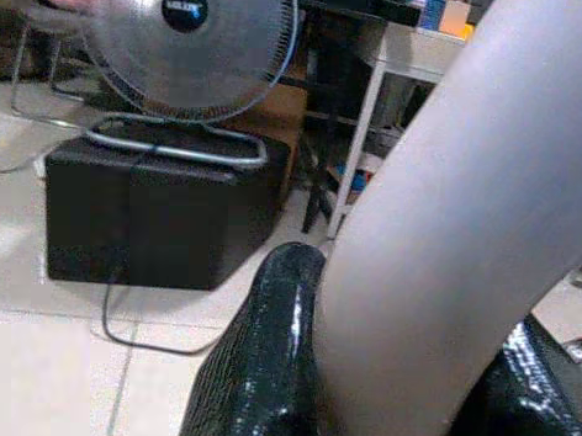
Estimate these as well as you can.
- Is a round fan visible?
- Yes.
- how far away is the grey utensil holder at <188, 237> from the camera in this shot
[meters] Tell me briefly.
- This image doesn't seem to have a grey utensil holder in it.
